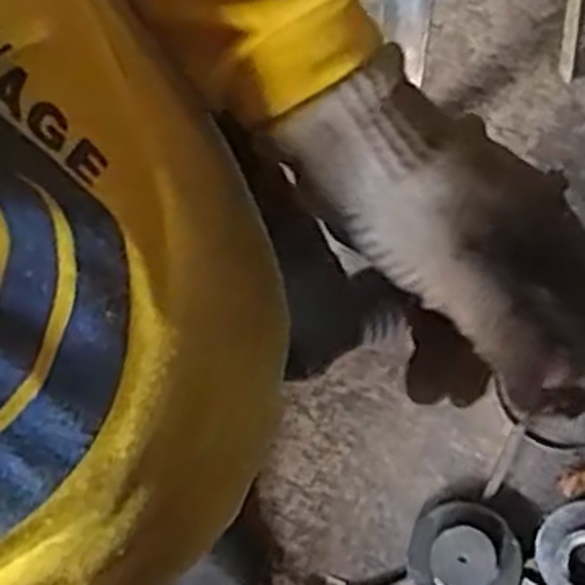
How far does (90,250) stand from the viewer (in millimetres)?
256

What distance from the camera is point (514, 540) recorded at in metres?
1.165

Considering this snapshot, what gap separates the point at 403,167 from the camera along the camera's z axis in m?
0.312

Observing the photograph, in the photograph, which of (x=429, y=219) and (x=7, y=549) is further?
(x=429, y=219)

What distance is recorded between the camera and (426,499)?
123.2 cm

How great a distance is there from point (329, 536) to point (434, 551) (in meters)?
0.145

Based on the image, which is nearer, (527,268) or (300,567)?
(527,268)

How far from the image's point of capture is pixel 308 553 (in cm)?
122.2

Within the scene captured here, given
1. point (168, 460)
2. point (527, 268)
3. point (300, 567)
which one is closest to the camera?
point (168, 460)

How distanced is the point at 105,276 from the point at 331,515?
1.026 m

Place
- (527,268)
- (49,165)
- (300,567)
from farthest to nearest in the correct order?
(300,567) → (527,268) → (49,165)

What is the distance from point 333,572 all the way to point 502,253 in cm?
97.0

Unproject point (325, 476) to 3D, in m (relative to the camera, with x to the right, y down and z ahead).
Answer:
(0.045, 0.251, 1.249)

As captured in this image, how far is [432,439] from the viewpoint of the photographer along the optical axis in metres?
1.255

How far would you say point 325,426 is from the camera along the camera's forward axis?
126.6 centimetres

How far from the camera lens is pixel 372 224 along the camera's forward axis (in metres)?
0.316

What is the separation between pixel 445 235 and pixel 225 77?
0.323 ft

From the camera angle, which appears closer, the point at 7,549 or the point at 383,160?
the point at 7,549

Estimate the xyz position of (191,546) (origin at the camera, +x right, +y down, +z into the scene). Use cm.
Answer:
(-3.6, 9.0, 32.7)

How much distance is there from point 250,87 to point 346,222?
60 millimetres

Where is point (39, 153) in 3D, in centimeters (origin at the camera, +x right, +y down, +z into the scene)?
(-6.9, -3.8, 25.3)

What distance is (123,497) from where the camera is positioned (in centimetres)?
28.2

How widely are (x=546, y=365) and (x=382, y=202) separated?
81 millimetres
